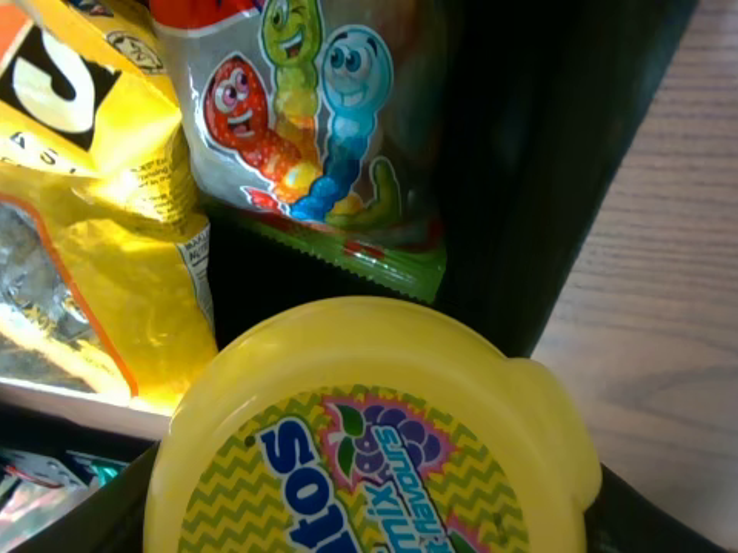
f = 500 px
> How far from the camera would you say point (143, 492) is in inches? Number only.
2.7
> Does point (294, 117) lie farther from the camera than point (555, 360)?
no
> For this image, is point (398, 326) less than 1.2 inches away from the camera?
no
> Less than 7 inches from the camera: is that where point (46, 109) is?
yes
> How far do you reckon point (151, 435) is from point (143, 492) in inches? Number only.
14.5
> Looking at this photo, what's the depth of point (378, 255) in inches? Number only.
6.2
